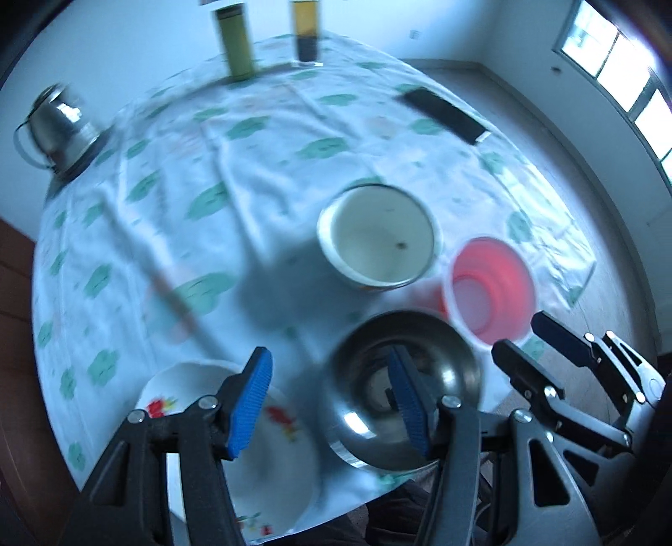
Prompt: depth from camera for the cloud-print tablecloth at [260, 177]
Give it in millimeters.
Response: 292 millimeters.

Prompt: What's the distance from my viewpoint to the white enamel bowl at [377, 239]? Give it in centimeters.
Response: 26.7 centimeters.

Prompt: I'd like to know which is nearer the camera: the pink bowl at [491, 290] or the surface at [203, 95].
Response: The pink bowl at [491, 290].

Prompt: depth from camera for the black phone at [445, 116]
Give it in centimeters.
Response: 33.5 centimeters.

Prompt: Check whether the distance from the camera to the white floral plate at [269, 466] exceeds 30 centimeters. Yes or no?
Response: No.

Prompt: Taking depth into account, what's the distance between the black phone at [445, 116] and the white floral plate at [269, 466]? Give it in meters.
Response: 0.544 meters.

